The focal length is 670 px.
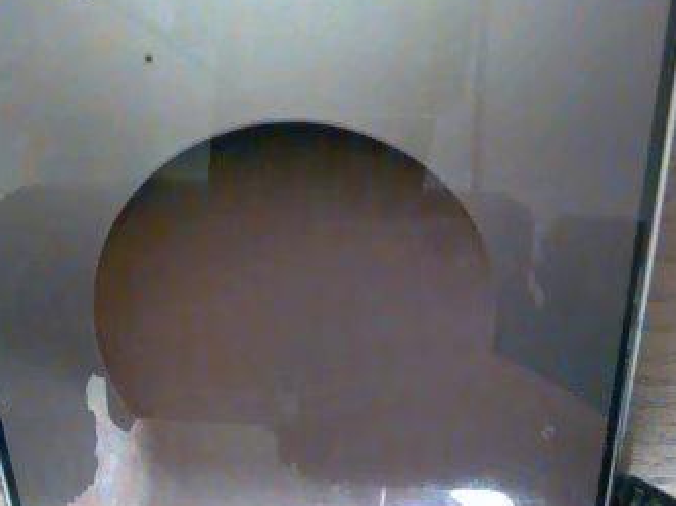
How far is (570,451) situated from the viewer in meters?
0.088

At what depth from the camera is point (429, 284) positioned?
0.079 meters

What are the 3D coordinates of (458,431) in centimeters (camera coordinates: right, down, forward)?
(1.5, 2.3, 8.6)

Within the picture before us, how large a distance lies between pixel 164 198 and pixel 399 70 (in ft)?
0.095

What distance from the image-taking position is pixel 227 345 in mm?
80

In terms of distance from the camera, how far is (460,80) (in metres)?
0.072

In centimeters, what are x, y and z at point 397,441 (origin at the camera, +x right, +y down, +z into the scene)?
(0.7, 2.4, 8.6)

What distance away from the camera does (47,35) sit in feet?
0.220

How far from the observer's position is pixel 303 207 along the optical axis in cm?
7.5

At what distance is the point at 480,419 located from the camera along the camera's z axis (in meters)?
0.085

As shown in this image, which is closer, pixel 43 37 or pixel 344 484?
pixel 43 37

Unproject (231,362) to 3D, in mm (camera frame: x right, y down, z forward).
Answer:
(-13, 14, 81)

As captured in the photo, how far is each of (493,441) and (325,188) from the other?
40 millimetres

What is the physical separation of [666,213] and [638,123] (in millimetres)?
16

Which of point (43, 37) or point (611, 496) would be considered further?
point (611, 496)

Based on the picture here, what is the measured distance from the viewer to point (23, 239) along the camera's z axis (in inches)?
2.91

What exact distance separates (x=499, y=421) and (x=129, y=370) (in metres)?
0.047

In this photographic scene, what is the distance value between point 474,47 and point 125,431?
6.2cm

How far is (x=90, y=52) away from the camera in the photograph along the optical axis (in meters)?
0.068
